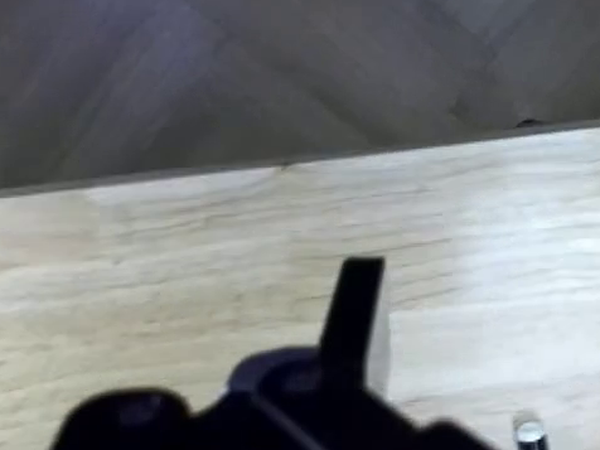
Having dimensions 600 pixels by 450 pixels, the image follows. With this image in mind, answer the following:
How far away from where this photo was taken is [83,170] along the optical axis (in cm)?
123.8

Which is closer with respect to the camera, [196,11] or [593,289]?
[593,289]

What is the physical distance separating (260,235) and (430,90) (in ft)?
2.360

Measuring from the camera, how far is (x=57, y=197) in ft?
1.646

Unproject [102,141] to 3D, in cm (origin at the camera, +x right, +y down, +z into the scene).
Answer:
(-24.3, -10.6, 122.7)

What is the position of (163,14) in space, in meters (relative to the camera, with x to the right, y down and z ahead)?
(-0.165, -0.261, 1.183)

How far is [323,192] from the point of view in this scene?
19.26 inches

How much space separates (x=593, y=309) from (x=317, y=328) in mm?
151

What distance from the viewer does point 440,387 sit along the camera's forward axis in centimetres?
50.9

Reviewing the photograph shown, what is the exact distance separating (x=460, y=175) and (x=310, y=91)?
72.3 centimetres

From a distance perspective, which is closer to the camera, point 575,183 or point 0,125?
point 575,183

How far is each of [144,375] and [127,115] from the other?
2.429 ft

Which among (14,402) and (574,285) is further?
(14,402)

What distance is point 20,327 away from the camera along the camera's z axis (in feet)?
1.706

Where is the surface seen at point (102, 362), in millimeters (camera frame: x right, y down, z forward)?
(-102, 72, 522)

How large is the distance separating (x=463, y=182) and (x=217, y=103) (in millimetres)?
755

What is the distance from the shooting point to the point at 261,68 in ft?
3.890

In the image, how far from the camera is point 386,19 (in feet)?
3.793

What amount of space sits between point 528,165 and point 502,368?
11.4cm

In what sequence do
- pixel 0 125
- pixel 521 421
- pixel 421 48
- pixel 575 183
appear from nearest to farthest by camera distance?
pixel 575 183 → pixel 521 421 → pixel 421 48 → pixel 0 125

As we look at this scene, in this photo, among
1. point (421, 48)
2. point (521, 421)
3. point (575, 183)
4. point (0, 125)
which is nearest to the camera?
point (575, 183)

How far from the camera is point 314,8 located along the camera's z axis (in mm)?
1162

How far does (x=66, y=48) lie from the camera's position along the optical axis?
47.45 inches
